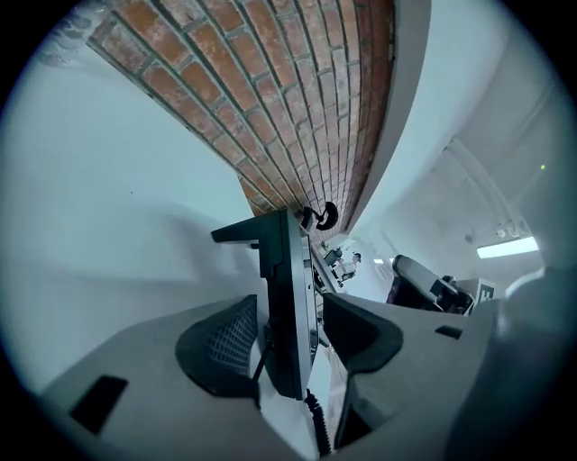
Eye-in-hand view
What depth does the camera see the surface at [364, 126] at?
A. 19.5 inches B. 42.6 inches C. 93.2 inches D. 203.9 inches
A.
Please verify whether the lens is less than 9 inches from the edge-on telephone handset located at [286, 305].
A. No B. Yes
B.
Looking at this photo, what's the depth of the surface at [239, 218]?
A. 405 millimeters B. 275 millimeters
B.
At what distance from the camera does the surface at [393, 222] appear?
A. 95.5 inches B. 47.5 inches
A.
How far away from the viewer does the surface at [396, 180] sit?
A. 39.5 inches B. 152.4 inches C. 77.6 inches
A.
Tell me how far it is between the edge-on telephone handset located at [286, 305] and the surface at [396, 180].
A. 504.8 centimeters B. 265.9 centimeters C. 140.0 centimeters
C.
